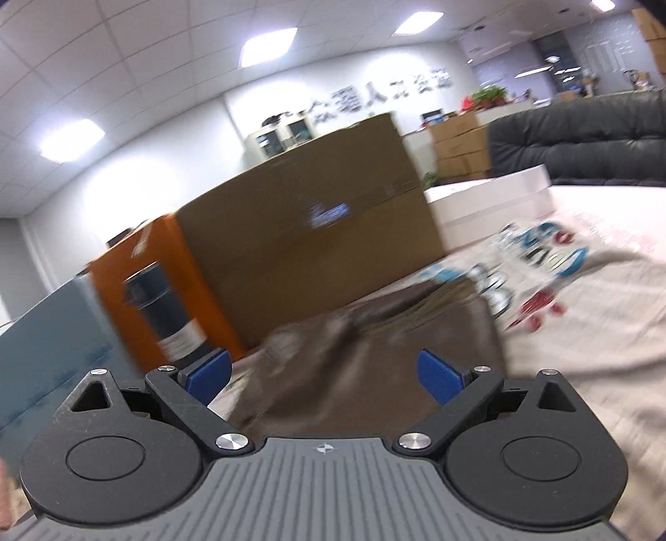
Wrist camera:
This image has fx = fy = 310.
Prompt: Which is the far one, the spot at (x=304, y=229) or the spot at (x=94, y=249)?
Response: I'd go with the spot at (x=94, y=249).

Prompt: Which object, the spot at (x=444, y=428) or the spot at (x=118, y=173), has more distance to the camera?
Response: Farther: the spot at (x=118, y=173)

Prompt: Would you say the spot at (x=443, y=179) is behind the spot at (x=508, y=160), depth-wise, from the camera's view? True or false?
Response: True.

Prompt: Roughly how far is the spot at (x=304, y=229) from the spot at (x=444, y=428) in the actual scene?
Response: approx 0.45 meters

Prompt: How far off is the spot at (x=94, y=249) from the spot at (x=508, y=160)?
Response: Straight line: 4.35 meters.

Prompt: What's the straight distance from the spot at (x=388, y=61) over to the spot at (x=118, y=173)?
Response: approx 4.26 meters

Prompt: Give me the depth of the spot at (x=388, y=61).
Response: About 3.95 meters from the camera.

